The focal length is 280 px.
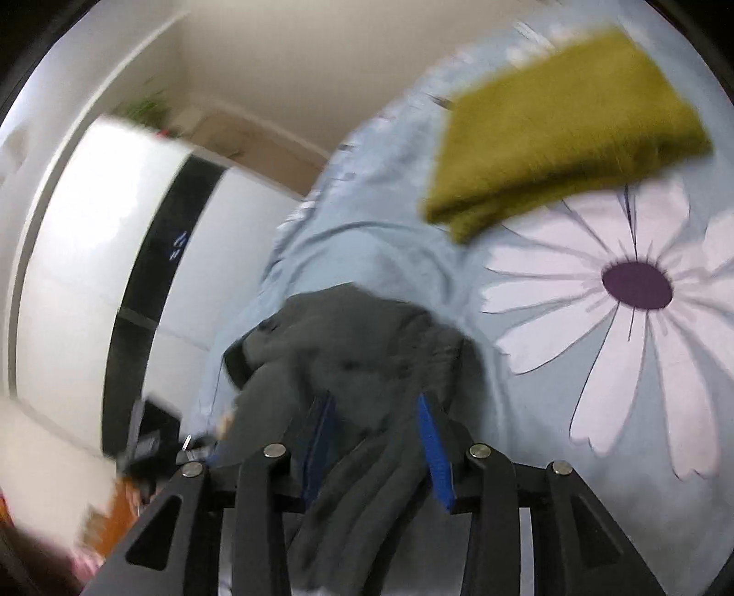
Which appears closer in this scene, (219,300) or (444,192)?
(444,192)

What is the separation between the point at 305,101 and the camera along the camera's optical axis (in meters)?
1.907

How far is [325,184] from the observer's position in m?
0.872

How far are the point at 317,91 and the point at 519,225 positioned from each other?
2.481 metres

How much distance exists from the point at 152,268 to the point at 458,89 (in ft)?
5.220

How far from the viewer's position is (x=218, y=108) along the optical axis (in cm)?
214.1

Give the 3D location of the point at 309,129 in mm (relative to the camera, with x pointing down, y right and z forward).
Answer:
(-1971, -630, 2387)

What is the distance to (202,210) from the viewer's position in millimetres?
1287

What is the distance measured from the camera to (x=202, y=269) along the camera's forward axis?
1.342 metres

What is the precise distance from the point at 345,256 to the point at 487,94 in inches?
10.13

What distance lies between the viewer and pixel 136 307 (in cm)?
116.9

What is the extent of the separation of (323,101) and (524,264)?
255.8 cm

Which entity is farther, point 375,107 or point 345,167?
point 375,107

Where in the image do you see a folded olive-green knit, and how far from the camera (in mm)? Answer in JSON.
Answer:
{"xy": [564, 119], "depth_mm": 128}

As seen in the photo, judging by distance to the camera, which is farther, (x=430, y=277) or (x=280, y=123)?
(x=280, y=123)

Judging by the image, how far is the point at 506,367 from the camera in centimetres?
16.2

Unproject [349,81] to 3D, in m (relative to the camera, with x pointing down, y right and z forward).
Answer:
(-1.804, -0.156, 1.556)

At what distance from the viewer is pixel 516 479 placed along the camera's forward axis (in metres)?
0.061
